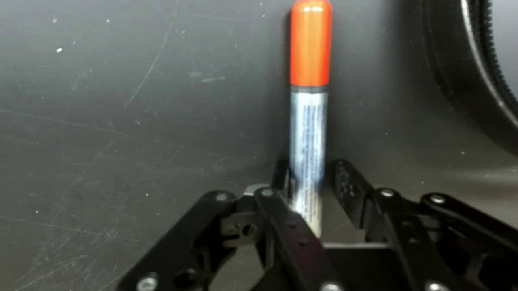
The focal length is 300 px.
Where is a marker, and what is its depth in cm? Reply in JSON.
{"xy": [308, 146], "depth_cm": 14.9}
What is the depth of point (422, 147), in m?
0.169
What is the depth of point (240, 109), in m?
0.156
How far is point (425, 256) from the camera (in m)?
0.083
